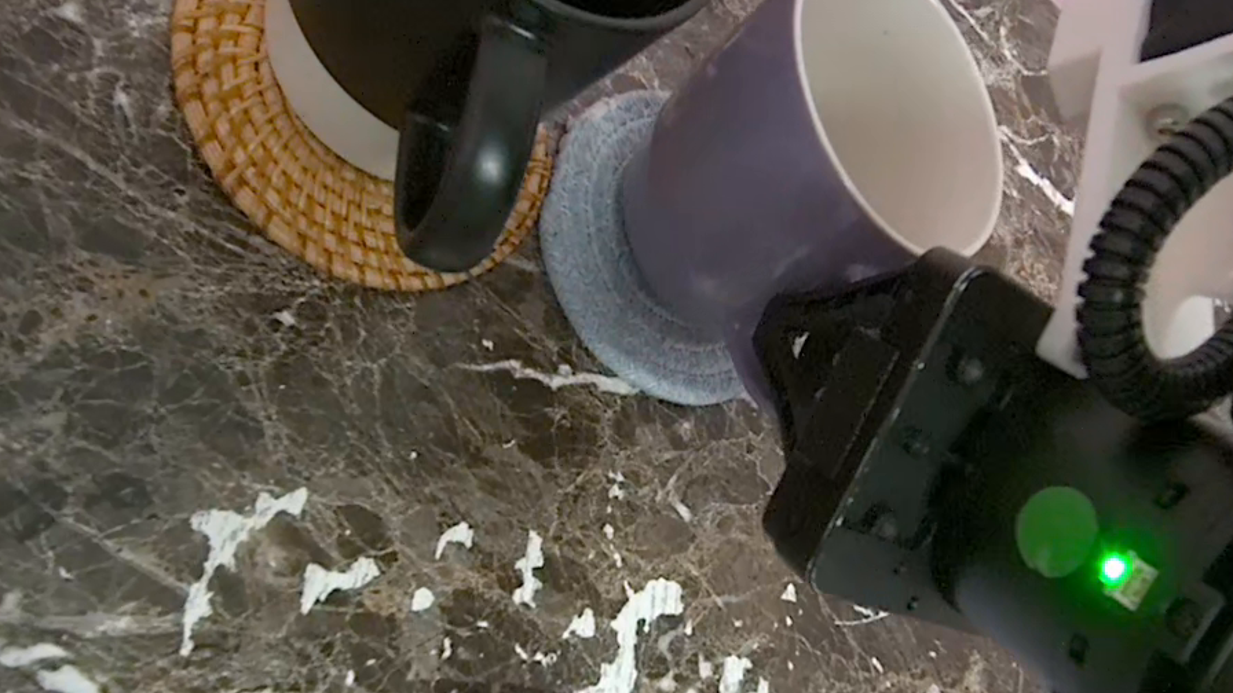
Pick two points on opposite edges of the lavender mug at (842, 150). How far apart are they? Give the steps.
Actual size ≈ 11.8 cm
Endpoints: (666, 311), (964, 41)
Size in the image = √((964 − 666)² + (311 − 41)²) = 402 px
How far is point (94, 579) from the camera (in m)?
0.21
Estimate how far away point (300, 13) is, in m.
0.21
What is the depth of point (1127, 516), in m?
0.15
